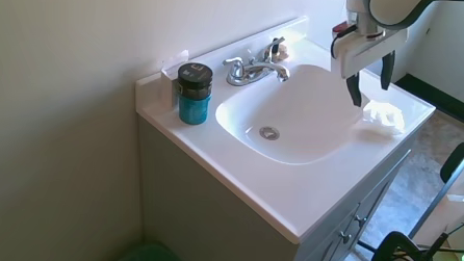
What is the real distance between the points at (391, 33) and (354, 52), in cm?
10.4
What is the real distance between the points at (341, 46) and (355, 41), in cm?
3.0
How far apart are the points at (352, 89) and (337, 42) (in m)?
0.134
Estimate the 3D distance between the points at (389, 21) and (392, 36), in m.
0.209
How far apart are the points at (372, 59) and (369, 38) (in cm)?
5.4
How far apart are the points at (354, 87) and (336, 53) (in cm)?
10.6
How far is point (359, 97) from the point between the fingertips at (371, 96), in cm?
5.6
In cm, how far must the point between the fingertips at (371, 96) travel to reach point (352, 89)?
7.1
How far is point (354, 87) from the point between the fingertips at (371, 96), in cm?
7.9
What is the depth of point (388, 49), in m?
0.865
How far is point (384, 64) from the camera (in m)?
0.908
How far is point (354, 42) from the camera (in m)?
0.804
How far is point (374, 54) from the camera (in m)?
0.848
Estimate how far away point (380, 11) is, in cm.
65.9
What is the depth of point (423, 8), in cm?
63.4
